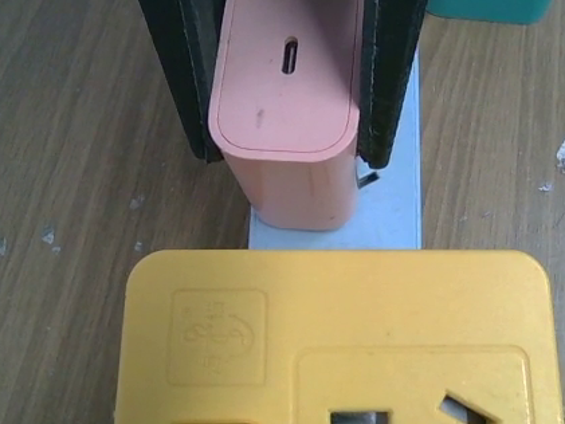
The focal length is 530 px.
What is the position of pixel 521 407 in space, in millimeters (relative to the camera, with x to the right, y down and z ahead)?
(32, 26, 65)

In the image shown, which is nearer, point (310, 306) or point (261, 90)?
point (310, 306)

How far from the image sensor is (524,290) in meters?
0.070

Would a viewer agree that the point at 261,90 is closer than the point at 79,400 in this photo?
Yes

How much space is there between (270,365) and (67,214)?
0.129 meters

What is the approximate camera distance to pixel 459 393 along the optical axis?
67 mm

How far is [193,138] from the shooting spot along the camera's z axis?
0.352ft

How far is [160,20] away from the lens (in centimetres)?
9.4

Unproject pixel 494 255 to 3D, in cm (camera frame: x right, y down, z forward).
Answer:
(3.0, 0.6, 7.2)

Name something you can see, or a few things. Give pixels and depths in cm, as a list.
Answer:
- pink charger [286, 89]: 9.8 cm
- yellow cube [340, 371]: 6.9 cm

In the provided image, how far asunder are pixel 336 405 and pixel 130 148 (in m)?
0.140

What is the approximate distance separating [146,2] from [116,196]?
0.098 m

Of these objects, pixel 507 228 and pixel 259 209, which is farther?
pixel 507 228

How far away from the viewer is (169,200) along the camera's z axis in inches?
7.00

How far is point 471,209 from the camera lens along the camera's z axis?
0.169 metres

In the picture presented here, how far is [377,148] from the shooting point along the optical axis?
0.101 meters

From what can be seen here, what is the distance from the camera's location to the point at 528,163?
0.572 ft

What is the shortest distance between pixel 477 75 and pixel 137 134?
122mm
